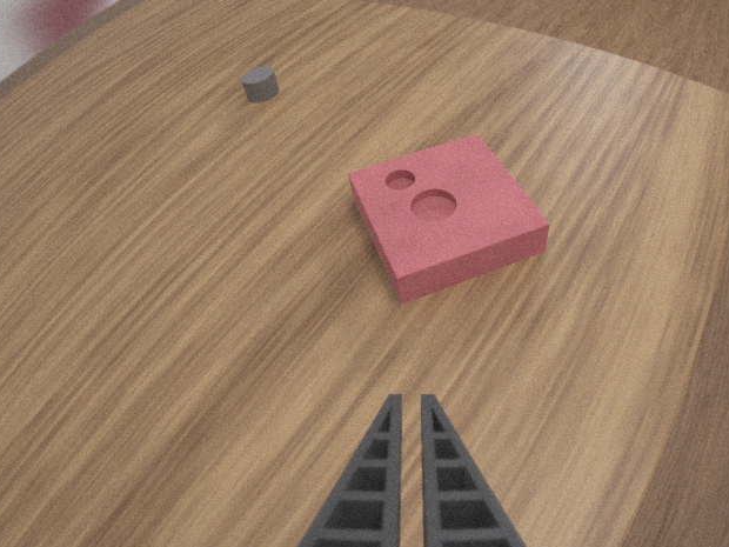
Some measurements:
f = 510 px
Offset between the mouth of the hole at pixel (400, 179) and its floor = 0.3 inches
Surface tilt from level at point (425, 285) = 90°
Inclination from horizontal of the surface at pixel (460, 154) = 0°
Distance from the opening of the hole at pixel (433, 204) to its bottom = 0.2 inches
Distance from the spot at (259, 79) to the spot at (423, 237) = 9.7 inches
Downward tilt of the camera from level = 51°
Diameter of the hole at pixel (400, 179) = 0.7 inches
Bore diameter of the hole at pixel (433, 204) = 1.0 inches
